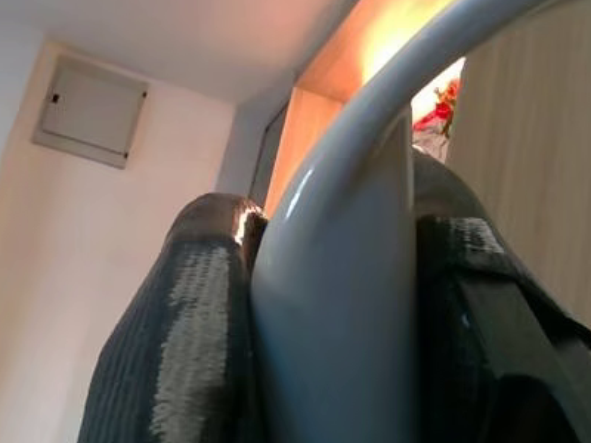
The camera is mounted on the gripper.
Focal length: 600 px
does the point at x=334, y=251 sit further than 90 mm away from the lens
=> No
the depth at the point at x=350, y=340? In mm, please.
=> 66
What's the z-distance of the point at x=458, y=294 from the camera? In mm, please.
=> 66
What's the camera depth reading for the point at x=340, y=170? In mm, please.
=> 65
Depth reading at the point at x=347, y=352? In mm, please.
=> 66
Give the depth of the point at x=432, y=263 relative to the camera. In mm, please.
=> 68
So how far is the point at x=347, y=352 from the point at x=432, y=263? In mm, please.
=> 14
